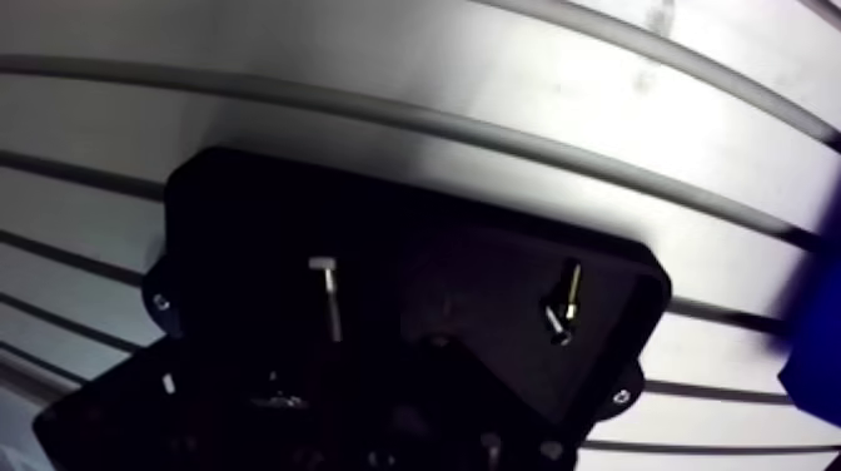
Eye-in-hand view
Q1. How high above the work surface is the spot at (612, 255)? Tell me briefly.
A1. It's 1.6 cm up.

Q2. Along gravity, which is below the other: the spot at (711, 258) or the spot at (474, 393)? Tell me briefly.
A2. It's the spot at (711, 258).

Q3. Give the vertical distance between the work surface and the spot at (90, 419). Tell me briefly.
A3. Its height is 10.8 cm.

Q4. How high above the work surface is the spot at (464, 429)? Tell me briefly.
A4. Its height is 9.5 cm.

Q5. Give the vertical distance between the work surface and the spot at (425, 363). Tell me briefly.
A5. Its height is 7.2 cm.

